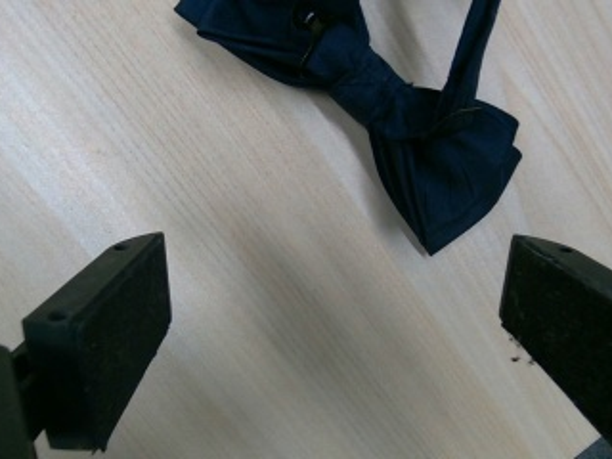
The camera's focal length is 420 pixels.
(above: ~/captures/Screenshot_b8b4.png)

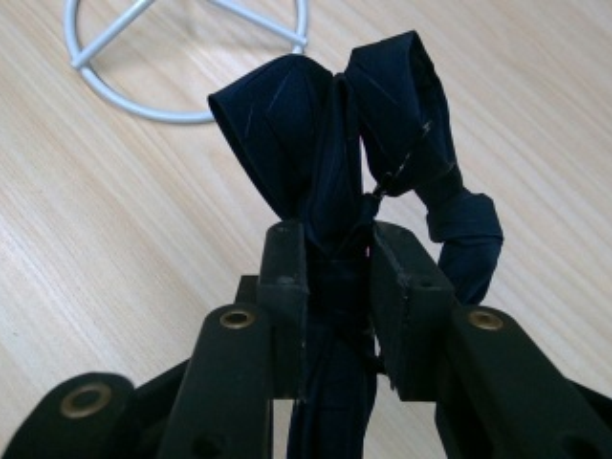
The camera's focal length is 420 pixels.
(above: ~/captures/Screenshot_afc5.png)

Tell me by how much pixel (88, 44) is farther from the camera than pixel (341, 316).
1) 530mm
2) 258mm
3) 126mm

3

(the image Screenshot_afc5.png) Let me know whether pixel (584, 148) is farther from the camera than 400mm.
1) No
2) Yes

1

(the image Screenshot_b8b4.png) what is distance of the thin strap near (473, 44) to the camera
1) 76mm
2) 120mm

2

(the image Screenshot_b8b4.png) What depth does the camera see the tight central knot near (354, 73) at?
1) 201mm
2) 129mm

2

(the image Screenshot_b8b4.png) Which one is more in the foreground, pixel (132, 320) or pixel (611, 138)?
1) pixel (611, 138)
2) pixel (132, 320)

2

